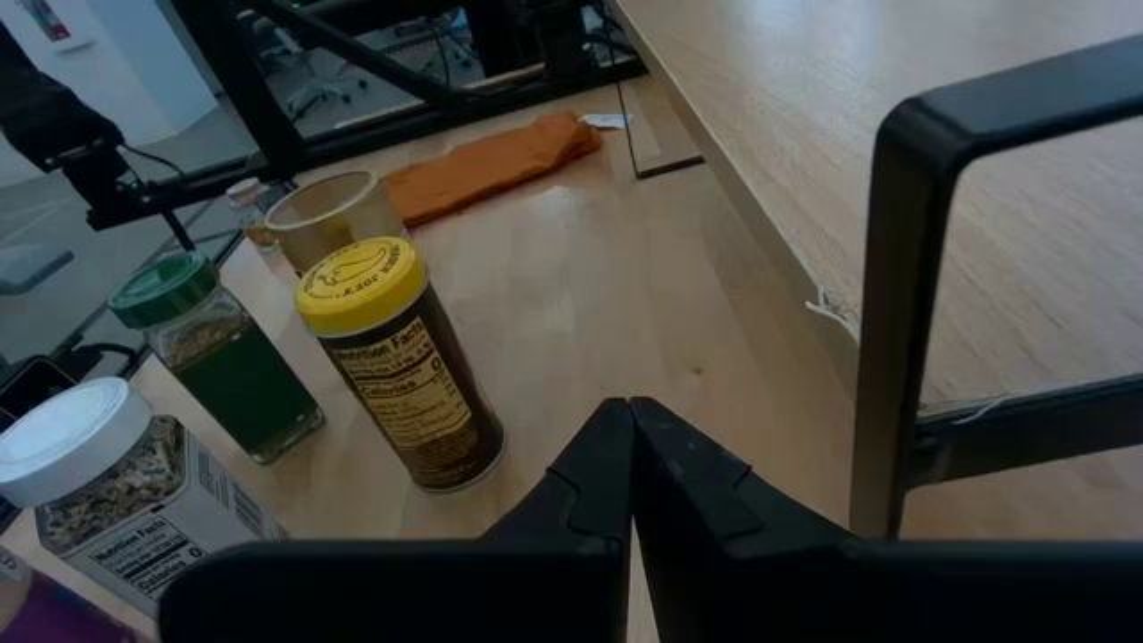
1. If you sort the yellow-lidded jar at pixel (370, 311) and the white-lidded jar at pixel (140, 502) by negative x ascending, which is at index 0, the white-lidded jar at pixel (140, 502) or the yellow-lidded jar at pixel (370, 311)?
the yellow-lidded jar
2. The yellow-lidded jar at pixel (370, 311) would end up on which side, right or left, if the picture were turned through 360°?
left
